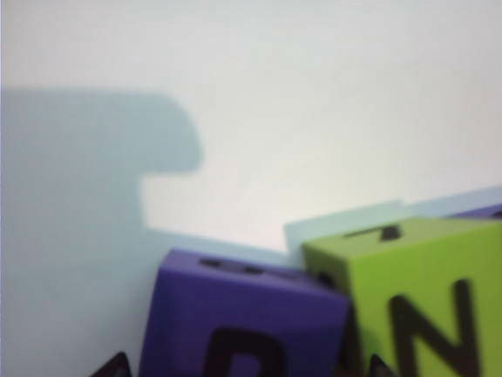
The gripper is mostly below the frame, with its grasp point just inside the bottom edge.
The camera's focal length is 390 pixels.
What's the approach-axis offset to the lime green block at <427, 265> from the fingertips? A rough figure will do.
Approx. 2 cm.
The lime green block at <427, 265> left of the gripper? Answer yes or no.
no
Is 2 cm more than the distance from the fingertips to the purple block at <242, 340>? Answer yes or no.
yes
